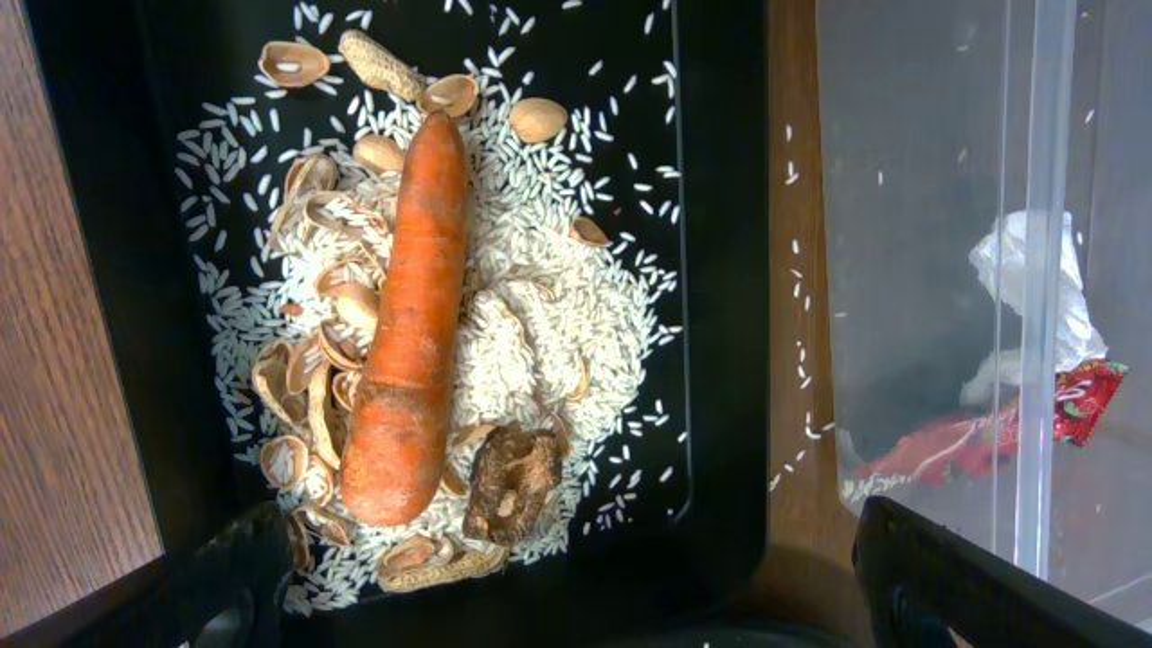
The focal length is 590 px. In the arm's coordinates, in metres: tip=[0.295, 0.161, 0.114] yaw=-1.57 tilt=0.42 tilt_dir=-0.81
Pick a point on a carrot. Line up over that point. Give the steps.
Carrot: pixel (413, 324)
Going straight down, the gripper lands at: (473, 372)
Offset right in the picture ≈ -0.020 m
Offset up in the picture ≈ 0.019 m
Picture right, in the arm's axes = (cos(yaw), sin(yaw)) = (cos(-1.57), sin(-1.57)) = (0.001, -1.000)
Picture up, in the arm's axes = (-sin(yaw), cos(yaw)) = (1.000, 0.001)
Move = offset right × picture right + offset up × picture up = -0.020 × (0.001, -1.000) + 0.019 × (1.000, 0.001) = (0.019, 0.020) m
Target = tip + move = (0.295, 0.161) + (0.019, 0.020) = (0.314, 0.181) m
Distance to move = √(0.019² + 0.020²) = 0.028 m
Lined up before the move (within 0.02 m)? 0.028 ≥ 0.02, so no
